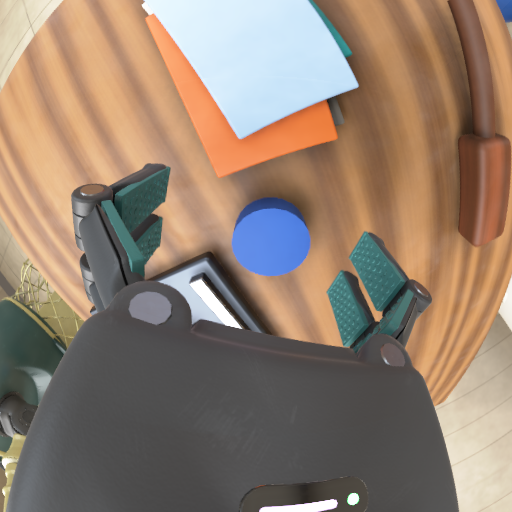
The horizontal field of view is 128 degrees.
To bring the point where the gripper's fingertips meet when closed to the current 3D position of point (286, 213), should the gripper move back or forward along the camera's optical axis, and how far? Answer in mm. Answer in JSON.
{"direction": "forward", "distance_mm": 18}

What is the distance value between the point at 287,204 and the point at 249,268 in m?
0.055

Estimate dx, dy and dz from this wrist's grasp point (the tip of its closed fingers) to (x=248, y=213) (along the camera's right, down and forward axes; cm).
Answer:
(-0.7, -1.7, 2.3)

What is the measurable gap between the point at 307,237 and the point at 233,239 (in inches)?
2.03

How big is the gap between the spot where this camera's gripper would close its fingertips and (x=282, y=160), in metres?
0.061

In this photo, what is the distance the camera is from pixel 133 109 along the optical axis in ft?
0.412

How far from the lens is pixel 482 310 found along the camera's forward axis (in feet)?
0.783

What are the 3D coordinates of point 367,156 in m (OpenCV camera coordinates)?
(0.081, -0.072, 0.142)

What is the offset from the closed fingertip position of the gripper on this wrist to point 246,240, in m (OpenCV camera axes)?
(-0.009, 0.000, 0.030)

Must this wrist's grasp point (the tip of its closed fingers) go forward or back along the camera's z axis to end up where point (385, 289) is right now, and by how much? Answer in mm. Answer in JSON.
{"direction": "back", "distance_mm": 35}

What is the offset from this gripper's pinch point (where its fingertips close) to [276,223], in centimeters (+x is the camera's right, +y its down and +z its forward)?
(1.2, -1.1, 2.2)

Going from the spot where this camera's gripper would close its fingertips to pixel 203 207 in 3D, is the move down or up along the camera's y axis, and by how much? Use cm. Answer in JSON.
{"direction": "up", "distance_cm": 2.6}

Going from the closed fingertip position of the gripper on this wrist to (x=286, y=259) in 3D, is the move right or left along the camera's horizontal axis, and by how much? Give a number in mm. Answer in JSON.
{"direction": "right", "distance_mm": 20}

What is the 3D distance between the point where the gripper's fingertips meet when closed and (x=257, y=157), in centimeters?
5.0

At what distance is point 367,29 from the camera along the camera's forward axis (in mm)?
87

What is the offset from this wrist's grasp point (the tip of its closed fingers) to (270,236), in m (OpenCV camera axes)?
(0.008, -0.002, 0.026)

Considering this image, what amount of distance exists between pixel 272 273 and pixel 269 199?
0.056 m

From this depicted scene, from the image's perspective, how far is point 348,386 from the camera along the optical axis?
0.113 ft

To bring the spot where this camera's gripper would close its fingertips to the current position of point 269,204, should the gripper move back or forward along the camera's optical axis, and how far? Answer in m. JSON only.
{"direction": "forward", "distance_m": 0.023}

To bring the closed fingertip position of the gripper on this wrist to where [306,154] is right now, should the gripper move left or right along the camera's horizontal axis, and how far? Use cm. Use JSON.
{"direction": "right", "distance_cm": 3.3}
